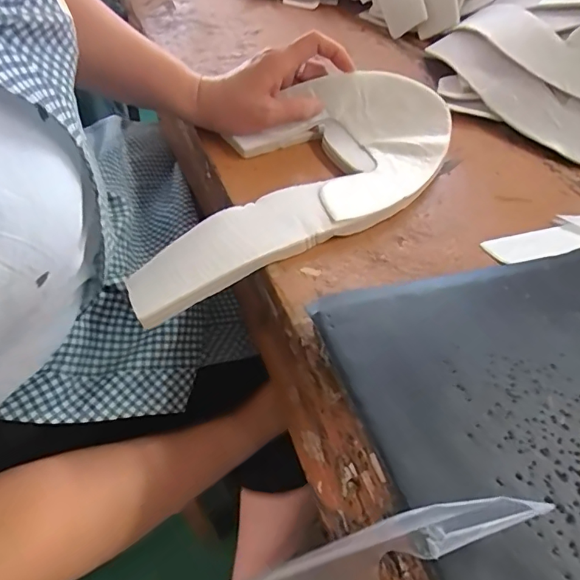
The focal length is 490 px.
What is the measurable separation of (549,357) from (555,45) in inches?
15.07

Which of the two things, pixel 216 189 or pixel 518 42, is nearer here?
pixel 216 189

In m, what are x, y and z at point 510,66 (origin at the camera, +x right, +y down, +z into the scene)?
(0.243, -0.246, 0.535)

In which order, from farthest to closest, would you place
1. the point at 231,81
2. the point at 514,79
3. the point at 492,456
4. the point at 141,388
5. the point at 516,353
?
the point at 514,79, the point at 231,81, the point at 141,388, the point at 516,353, the point at 492,456

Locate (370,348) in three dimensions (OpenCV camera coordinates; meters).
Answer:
(0.049, 0.036, 0.295)

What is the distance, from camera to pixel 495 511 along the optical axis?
21.0 centimetres

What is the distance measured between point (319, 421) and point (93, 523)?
16.3 centimetres

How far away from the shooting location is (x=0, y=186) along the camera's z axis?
21.2 centimetres

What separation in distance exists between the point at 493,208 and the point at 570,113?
0.155 metres

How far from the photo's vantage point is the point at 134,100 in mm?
456

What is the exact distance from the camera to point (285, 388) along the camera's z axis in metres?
0.378

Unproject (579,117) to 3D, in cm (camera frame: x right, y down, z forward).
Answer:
(29.4, -17.5, 49.4)

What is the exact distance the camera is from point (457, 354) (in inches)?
11.68

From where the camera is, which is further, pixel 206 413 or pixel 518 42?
pixel 518 42

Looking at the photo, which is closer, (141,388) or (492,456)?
(492,456)

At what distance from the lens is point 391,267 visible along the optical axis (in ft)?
1.223

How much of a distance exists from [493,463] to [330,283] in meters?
0.159

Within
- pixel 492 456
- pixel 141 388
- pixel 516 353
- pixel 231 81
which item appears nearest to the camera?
pixel 492 456

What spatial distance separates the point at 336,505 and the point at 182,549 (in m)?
0.650

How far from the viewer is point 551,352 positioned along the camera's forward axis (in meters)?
0.306

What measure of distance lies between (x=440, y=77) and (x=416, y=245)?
0.314 metres

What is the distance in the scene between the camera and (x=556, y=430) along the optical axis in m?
0.267

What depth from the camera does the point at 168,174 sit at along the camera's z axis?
1.840 feet
